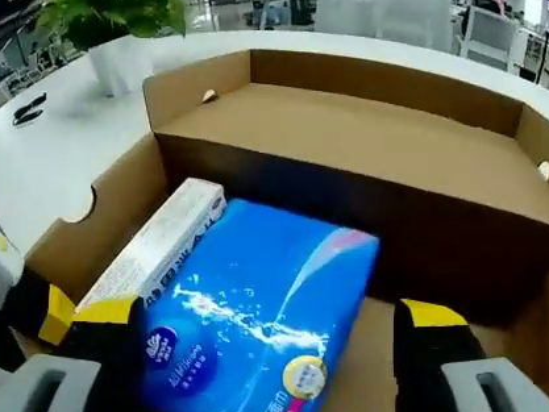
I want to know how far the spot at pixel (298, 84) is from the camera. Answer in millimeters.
approximately 267mm
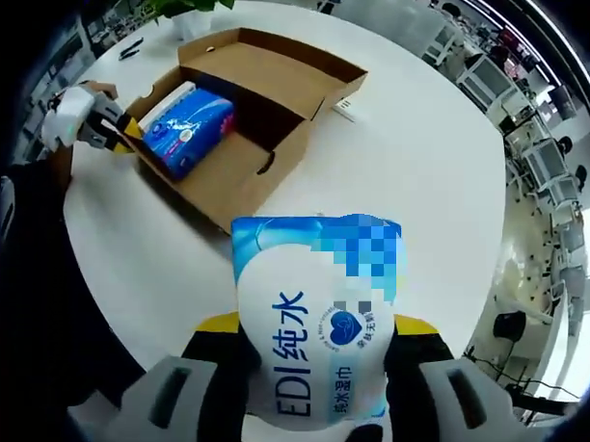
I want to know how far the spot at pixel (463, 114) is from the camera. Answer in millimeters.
approximately 414mm
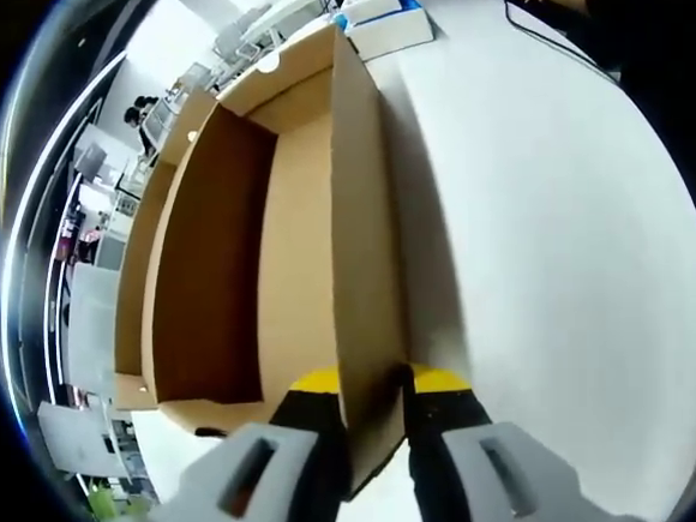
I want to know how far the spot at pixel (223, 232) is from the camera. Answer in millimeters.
approximately 220mm
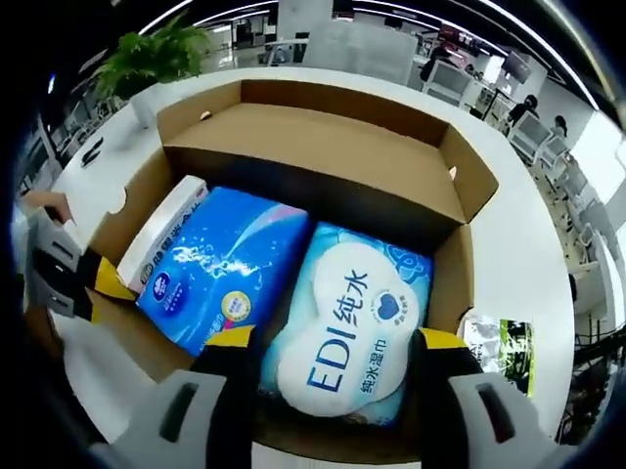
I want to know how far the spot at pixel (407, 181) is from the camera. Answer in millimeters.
approximately 144mm
